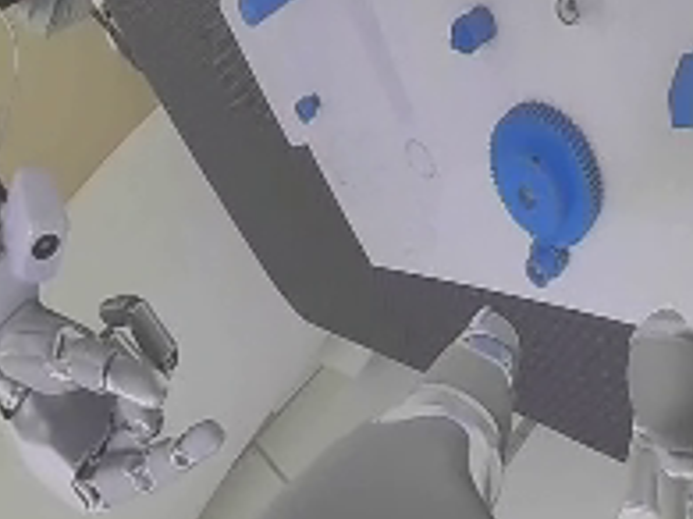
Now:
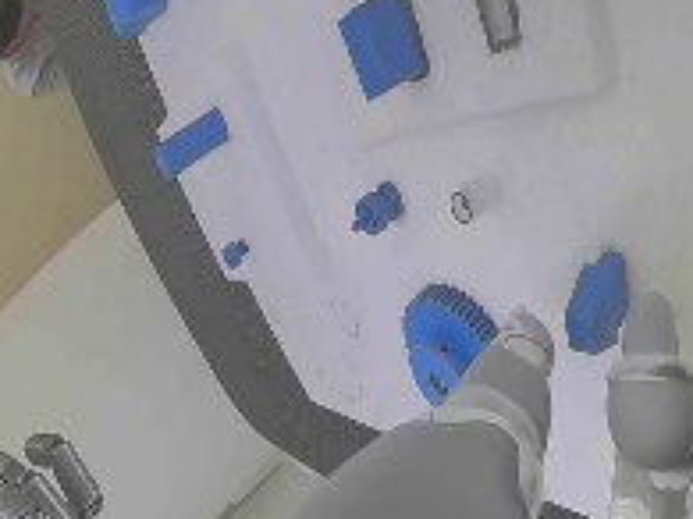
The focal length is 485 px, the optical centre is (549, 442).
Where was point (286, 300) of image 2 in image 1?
[357, 151]
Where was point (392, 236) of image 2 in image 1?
[485, 56]
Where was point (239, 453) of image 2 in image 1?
[285, 350]
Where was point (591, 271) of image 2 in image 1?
[688, 63]
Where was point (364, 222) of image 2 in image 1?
[459, 40]
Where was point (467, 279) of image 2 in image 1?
[558, 92]
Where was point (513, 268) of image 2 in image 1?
[608, 74]
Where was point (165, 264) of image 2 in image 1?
[215, 153]
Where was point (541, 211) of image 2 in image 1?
[640, 15]
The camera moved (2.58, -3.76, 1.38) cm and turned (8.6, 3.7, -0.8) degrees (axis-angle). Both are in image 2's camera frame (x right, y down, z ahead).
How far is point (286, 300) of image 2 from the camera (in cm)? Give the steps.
In image 1: (357, 151)
Lens distortion: too large to triangulate
Depth by eye ≈ 27.6 cm
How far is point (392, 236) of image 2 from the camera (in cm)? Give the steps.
In image 1: (485, 56)
Lens distortion: too large to triangulate
Depth by eye ≈ 19.4 cm
